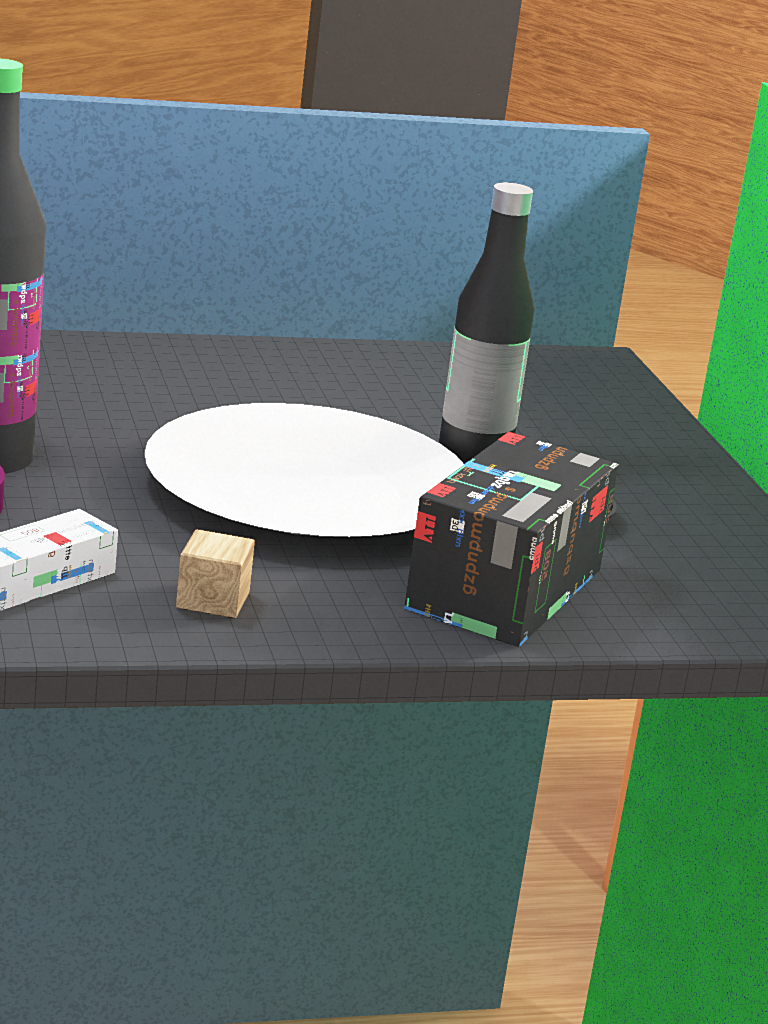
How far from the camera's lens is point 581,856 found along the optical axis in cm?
276.0

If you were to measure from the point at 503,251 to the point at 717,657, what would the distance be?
372 mm

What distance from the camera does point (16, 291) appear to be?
5.107 feet

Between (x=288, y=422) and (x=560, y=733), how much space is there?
1409mm

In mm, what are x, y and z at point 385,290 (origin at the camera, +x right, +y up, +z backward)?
(1, 210, -2041)

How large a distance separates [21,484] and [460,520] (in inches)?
14.11

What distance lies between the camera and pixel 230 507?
1.594 metres

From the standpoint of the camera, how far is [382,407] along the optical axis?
72.08 inches

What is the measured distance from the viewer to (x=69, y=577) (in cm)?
145.1

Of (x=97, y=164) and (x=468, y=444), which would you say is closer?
(x=468, y=444)

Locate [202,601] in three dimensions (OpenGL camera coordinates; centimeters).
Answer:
(-12.2, -6.0, -144.1)

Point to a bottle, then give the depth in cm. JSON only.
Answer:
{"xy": [491, 333], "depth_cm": 166.1}

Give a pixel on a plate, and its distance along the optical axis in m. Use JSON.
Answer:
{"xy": [299, 468], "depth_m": 1.679}

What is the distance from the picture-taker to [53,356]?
184.9 centimetres

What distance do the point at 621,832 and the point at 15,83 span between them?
1140 mm

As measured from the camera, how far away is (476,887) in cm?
236.8

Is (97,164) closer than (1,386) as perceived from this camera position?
No

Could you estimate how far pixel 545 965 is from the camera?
253.5cm
